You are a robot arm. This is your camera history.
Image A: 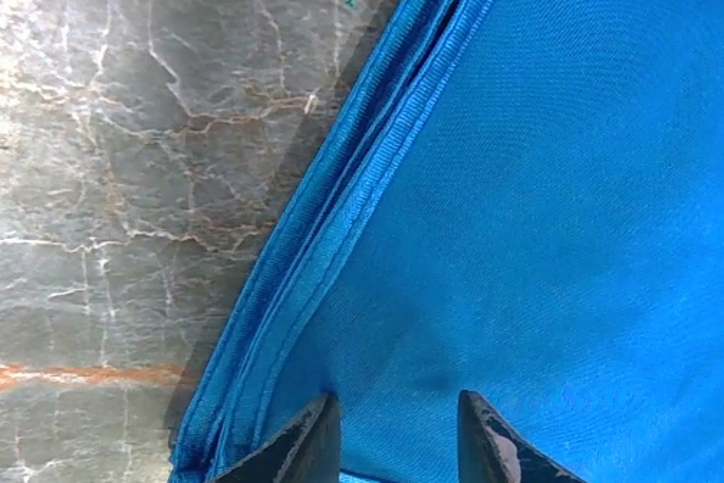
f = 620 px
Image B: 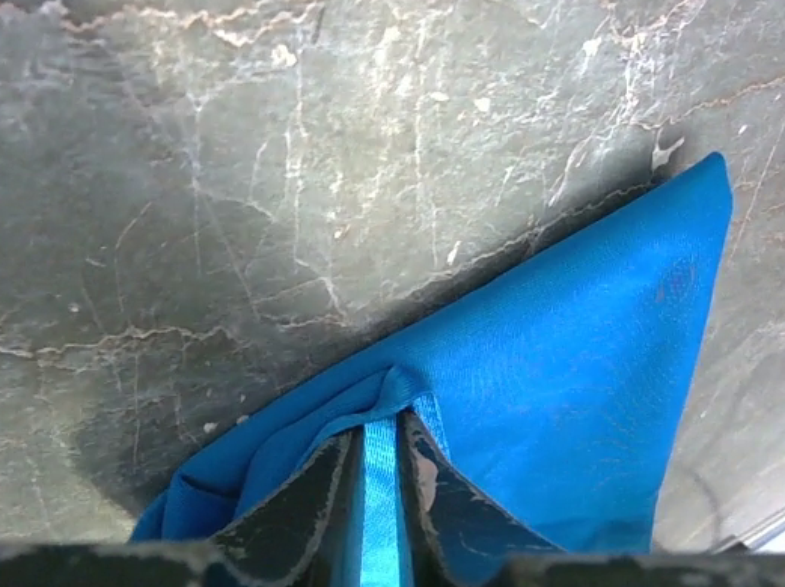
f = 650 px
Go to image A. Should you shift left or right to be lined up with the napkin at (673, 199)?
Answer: Right, judging by the image.
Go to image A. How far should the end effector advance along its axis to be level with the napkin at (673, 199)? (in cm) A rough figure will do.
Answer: About 4 cm.
